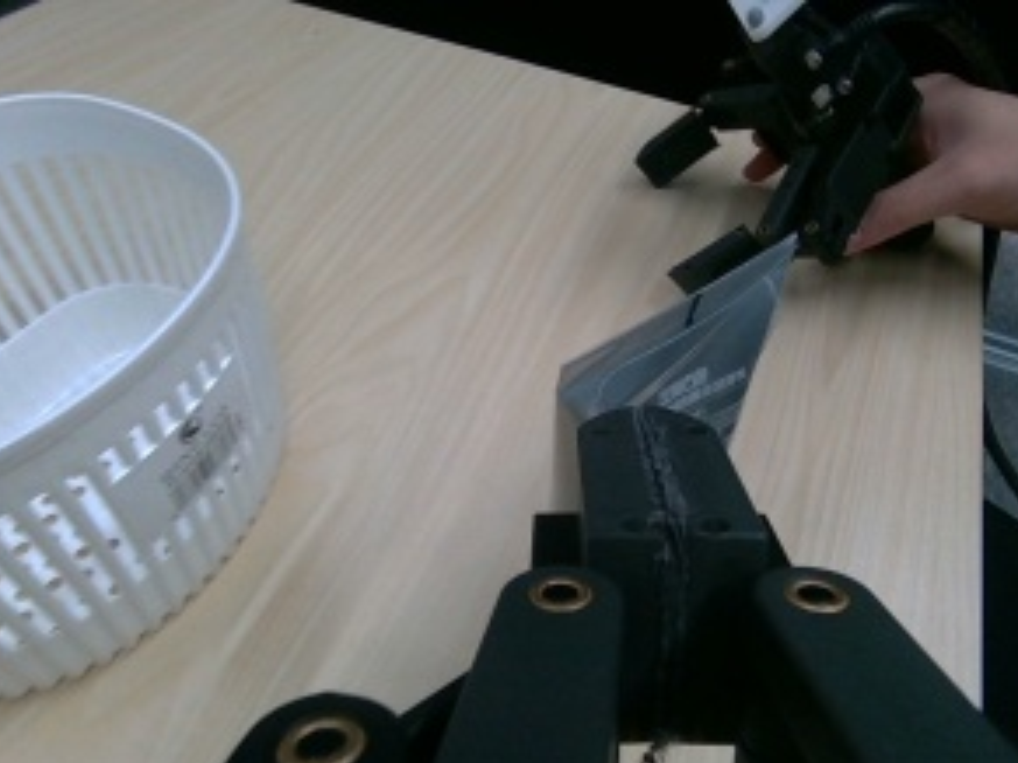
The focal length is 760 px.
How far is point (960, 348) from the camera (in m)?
0.354
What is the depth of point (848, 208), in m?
0.313
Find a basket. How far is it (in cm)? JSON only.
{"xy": [61, 428], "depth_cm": 15.8}
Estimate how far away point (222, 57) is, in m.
0.463
